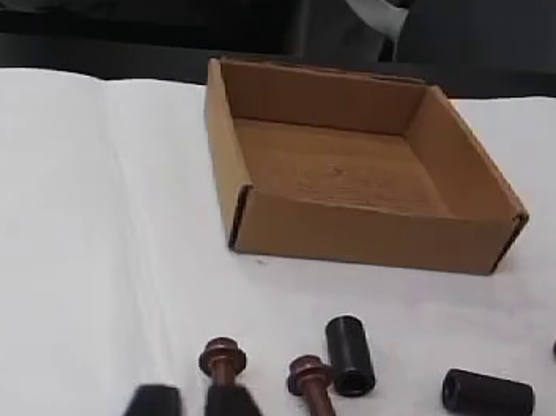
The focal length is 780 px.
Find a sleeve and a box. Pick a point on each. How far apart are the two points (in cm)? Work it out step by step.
Sleeve: at (347, 355), depth ≈ 32.9 cm
Box: at (370, 227), depth ≈ 39.3 cm
Gap in the image plane ≈ 6.0 cm
Depth gap = 39.3 - 32.9 = 6.4 cm
Total distance = √(gap in the image plane² + depth gap²) = √(6.0² + 6.4²) = 8.8 cm
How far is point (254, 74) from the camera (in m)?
0.505
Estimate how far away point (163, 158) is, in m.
0.462
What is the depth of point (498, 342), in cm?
37.6
